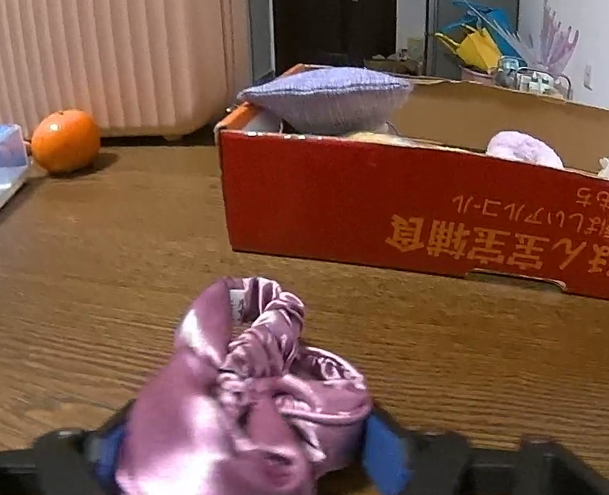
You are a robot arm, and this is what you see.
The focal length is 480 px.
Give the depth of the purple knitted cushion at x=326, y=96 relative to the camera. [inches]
10 inches
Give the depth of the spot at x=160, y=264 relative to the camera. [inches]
10 inches
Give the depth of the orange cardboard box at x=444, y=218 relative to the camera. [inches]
9 inches
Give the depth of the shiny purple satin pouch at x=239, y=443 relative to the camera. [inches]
4 inches
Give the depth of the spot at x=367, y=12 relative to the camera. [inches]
167 inches
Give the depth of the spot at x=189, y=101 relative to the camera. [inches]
16 inches
